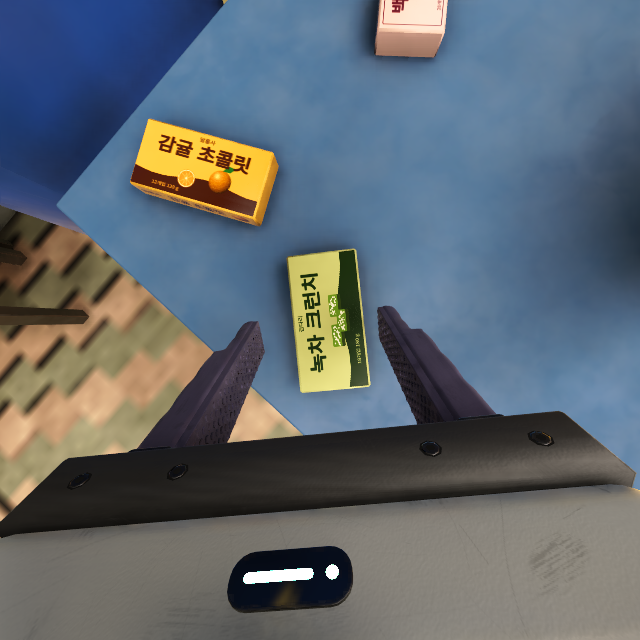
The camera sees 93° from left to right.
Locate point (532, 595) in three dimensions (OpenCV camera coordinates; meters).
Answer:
(0.029, 0.037, 0.041)

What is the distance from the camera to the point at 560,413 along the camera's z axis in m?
0.073

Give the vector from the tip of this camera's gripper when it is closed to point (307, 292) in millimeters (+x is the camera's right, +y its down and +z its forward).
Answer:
(-10, -29, 31)

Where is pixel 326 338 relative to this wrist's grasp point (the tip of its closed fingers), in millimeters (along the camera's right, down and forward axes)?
(5, 8, 30)

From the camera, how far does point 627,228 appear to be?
0.809 feet

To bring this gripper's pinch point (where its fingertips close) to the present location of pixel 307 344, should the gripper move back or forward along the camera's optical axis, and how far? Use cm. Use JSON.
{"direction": "forward", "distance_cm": 3.1}

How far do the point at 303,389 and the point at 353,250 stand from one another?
11.7 cm

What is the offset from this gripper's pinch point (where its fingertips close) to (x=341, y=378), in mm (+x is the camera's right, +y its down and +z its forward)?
(17, 39, 29)

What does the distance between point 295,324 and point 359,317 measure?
0.051 metres

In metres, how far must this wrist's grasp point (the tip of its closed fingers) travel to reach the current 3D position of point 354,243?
0.094

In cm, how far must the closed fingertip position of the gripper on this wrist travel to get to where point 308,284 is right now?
4.8

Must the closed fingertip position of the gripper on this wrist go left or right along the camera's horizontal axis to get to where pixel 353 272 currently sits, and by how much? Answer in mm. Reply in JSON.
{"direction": "right", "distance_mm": 27}

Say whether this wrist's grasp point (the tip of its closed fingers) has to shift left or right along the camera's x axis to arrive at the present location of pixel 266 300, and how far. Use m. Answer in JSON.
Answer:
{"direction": "left", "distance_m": 0.046}

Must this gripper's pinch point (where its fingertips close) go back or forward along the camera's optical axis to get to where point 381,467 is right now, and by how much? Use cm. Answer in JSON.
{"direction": "back", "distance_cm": 14.4}

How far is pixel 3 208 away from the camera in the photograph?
41.72 inches

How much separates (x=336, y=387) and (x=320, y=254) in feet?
0.348

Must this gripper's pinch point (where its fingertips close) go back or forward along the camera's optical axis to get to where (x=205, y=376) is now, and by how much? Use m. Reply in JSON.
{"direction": "back", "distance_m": 0.071}

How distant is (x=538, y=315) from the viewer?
0.250 meters

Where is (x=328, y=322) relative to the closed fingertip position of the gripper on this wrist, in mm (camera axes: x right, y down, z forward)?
(7, -5, 30)

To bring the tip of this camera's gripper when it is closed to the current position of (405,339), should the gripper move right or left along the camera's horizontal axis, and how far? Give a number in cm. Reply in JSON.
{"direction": "right", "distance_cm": 4.2}
